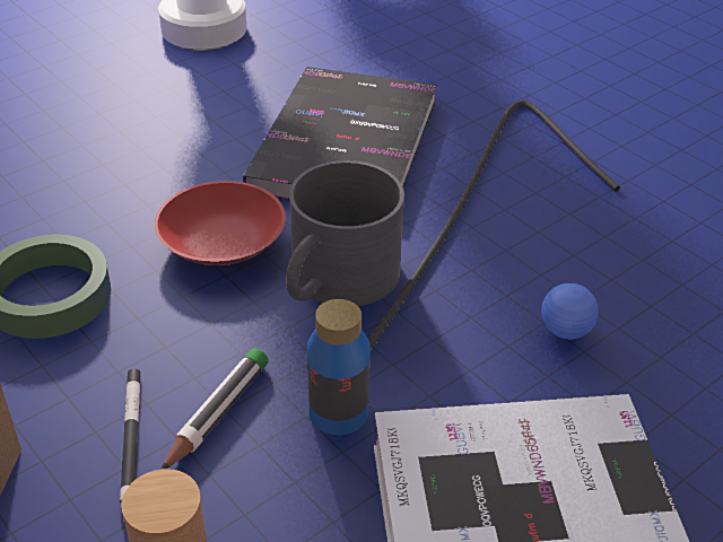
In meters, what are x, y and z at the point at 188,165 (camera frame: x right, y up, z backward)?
(-0.163, 0.100, -0.953)

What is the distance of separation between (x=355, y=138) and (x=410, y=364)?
281 millimetres

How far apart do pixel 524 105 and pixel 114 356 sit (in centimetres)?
50.5

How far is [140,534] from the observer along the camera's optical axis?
58.4 centimetres

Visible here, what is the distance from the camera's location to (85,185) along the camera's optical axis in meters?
0.926

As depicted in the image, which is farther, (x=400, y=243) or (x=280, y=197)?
(x=280, y=197)

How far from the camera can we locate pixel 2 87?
1.055 meters

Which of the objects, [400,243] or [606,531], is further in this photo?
[400,243]

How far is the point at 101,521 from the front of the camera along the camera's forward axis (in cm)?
65.1

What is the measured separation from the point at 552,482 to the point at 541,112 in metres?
0.488

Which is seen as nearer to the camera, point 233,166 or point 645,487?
point 645,487

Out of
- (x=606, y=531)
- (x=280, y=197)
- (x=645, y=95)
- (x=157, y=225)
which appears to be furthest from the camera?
(x=645, y=95)

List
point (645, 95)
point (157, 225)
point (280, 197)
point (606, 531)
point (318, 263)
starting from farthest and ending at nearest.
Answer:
point (645, 95) > point (280, 197) > point (157, 225) > point (318, 263) > point (606, 531)

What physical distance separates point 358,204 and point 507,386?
20.6 cm

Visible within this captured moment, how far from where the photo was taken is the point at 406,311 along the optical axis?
80.5cm

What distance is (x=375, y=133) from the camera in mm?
964

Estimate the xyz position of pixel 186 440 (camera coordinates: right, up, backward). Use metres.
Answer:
(-0.118, -0.115, -0.684)

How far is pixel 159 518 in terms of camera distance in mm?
587

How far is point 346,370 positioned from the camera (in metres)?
0.666

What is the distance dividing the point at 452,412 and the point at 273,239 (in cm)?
23.7

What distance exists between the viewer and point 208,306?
0.806 m

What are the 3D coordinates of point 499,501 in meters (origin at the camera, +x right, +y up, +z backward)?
(0.085, -0.142, -0.623)

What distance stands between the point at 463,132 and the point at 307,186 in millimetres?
244
